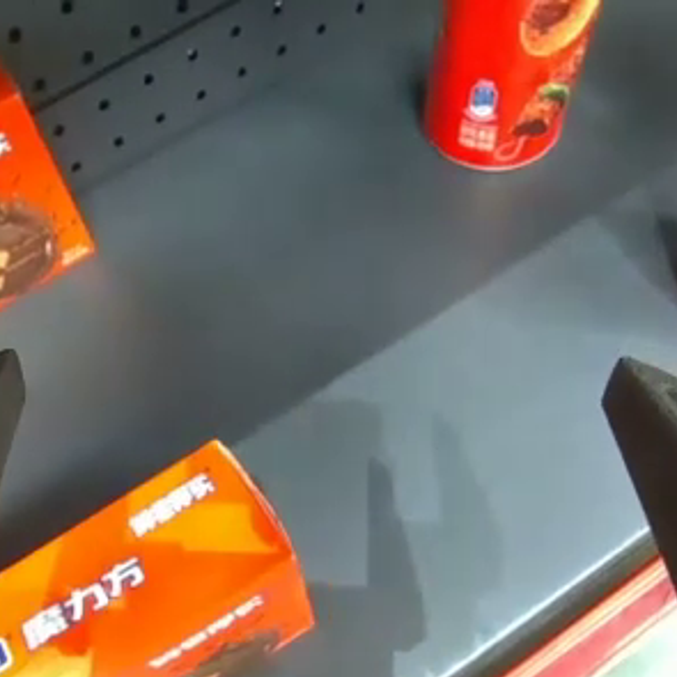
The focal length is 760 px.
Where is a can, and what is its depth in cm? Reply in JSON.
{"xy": [512, 42], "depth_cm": 29.5}
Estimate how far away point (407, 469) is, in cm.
30.0
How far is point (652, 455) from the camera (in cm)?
10.9
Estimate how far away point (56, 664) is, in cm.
18.2
